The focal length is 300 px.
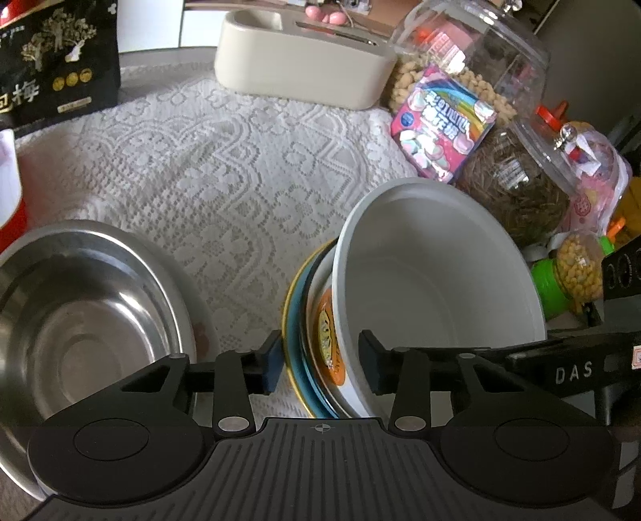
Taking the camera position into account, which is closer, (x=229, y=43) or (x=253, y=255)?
(x=253, y=255)

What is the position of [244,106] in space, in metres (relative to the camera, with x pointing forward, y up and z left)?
(0.335, 0.202, 0.098)

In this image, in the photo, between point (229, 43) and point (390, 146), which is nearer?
point (229, 43)

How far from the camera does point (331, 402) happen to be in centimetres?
10.8

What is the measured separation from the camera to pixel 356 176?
1.071 ft

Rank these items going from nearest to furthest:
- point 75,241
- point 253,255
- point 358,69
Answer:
point 75,241 < point 253,255 < point 358,69

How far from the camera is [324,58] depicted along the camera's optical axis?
1.021 ft

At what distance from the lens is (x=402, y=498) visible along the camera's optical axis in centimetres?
3.8

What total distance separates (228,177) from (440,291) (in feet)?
0.70

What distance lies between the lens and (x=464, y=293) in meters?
0.18

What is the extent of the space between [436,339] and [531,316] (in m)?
0.06

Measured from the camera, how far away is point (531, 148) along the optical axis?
258 millimetres

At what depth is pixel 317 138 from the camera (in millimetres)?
342

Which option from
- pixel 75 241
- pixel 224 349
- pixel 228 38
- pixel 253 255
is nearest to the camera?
pixel 75 241

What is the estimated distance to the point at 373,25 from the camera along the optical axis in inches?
53.63

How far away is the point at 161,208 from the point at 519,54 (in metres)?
0.50

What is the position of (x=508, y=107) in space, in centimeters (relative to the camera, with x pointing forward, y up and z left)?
(31.0, 21.5, -25.5)

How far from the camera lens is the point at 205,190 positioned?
0.26 meters

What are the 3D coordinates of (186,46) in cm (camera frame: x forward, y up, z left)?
(110.0, 110.7, 68.6)

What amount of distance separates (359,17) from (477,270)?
1927 mm

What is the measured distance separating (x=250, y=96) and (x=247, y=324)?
0.30 metres

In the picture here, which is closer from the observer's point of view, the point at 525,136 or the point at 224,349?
the point at 224,349

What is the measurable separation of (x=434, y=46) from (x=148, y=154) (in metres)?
0.42
